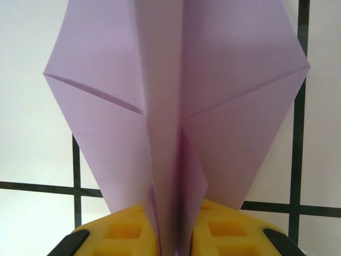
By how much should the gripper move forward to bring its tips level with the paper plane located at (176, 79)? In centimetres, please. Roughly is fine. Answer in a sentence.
Looking down the gripper's axis, the fingertips are behind the paper plane located at (176, 79) by 2 centimetres.
